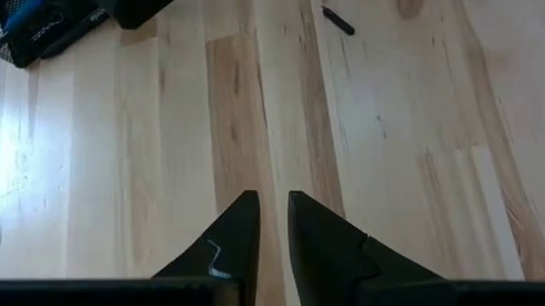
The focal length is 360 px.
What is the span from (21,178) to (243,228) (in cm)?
32.1

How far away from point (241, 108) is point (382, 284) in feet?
0.721

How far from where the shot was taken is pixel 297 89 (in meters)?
0.258

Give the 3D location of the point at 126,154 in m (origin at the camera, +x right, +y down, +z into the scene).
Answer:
(-0.119, 0.001, 0.286)

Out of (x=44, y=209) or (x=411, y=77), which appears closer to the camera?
(x=411, y=77)

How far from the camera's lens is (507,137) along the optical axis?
217 millimetres

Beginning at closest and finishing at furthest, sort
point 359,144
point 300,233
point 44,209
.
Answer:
point 300,233 < point 359,144 < point 44,209

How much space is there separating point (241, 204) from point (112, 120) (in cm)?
24.3

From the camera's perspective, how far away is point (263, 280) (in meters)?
0.235

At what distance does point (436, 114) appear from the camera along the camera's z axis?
0.755 feet

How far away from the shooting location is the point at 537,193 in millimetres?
208

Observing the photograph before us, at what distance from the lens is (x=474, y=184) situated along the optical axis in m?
0.217

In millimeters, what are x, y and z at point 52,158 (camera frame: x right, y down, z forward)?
(-195, 5, 305)

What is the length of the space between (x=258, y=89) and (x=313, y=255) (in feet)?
0.655

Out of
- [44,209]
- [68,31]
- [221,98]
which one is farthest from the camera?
[68,31]

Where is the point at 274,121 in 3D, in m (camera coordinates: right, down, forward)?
(0.001, -0.022, 0.258)

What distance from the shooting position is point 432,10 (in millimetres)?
244

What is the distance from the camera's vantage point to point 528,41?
225 mm

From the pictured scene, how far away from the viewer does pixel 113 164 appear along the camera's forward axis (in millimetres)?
287

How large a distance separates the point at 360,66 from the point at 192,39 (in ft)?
0.450

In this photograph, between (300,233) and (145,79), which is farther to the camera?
(145,79)

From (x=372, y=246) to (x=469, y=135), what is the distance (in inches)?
7.16

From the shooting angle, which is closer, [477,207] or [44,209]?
[477,207]
